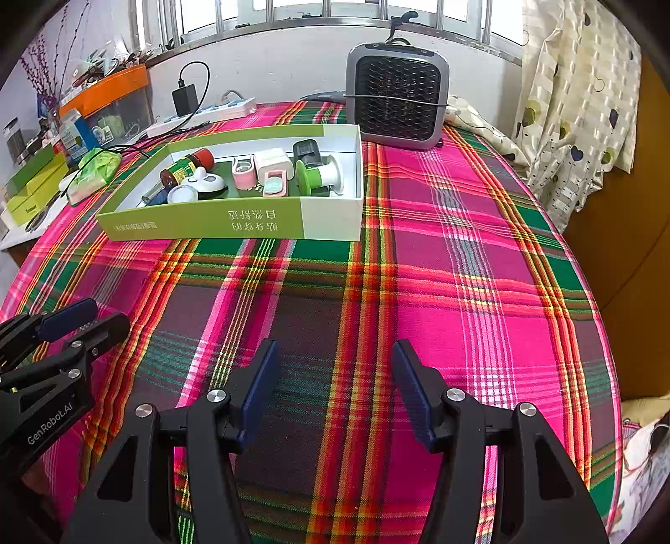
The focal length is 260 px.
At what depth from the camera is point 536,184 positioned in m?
0.532

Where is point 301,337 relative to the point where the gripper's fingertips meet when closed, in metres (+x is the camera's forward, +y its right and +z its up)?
(0.002, -0.018, 0.007)

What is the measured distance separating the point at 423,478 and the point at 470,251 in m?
0.150

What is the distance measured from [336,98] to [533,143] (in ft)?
1.456

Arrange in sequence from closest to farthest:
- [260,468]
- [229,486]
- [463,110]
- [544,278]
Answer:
1. [229,486]
2. [260,468]
3. [544,278]
4. [463,110]

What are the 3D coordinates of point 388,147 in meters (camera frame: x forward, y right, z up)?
(0.274, 0.066, 0.159)

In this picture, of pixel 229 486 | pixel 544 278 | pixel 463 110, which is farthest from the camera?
pixel 463 110

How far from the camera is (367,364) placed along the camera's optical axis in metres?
0.121

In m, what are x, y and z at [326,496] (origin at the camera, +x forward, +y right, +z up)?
(0.081, -0.003, -0.092)

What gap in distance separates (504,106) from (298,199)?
0.751m

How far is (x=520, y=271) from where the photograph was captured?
157mm

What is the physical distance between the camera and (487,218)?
0.635 ft

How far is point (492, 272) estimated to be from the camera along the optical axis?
157 millimetres

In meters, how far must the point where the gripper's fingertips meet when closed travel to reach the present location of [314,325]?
0.018

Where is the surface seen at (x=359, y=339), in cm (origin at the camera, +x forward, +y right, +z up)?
(13.0, 1.3, -3.0)

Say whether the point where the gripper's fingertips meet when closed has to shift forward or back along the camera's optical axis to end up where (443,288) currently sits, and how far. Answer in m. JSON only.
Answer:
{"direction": "forward", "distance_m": 0.019}

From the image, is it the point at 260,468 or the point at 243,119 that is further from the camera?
the point at 243,119

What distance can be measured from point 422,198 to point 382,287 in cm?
10.6

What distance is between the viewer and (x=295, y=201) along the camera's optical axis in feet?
0.487

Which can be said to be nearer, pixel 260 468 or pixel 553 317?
pixel 260 468

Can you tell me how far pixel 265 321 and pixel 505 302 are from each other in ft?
0.492

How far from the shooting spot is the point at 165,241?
179 mm

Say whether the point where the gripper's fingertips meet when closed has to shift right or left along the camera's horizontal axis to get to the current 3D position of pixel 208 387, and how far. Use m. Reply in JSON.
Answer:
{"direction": "left", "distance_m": 0.064}

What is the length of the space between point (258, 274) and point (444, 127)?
1.359ft

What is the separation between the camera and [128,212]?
15.4cm

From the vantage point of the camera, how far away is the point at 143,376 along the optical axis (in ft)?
0.365

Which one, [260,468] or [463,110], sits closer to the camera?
[260,468]
